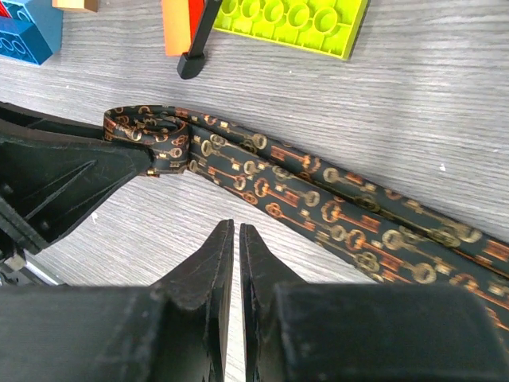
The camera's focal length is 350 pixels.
If you stood where the camera is, facing the same way, which way, right or left, would you turn your head to look straight at the blue brick at (13, 37)? left
When passing the orange block at (179, 39) over to the blue brick at (13, 37), does the object travel rightward in the photo? no
